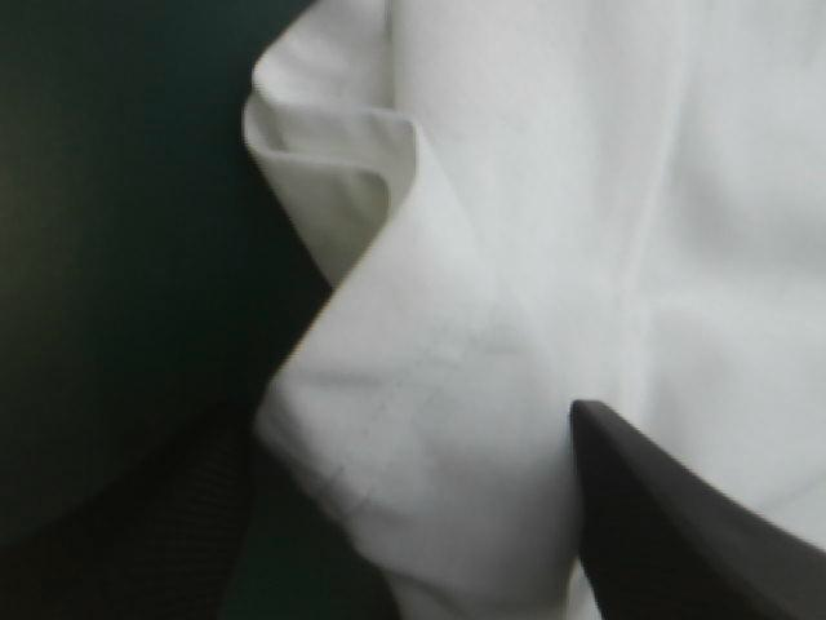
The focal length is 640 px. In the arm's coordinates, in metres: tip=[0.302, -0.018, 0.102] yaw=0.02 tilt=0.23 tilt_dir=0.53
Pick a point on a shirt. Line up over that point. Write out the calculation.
Shirt: pixel (426, 386)
Spot straight below the gripper: (416, 446)
Error right in the picture ≈ -0.002 m
Error up in the picture ≈ 0.020 m
Picture right, in the arm's axes = (cos(yaw), sin(yaw)) = (cos(0.02), sin(0.02)) = (1.000, 0.020)
Picture up, in the arm's axes = (-sin(yaw), cos(yaw)) = (-0.020, 1.000)
Move = error right × picture right + error up × picture up = -0.002 × (1.000, 0.020) + 0.020 × (-0.020, 1.000) = (-0.002, 0.020) m
Target = tip + move = (0.302, -0.018) + (-0.002, 0.020) = (0.300, 0.002) m
Length of the move = √((-0.002)² + 0.020²) = 0.02010 m
Lined up already (within 0.02 m)? 0.02010 ≥ 0.02, so no
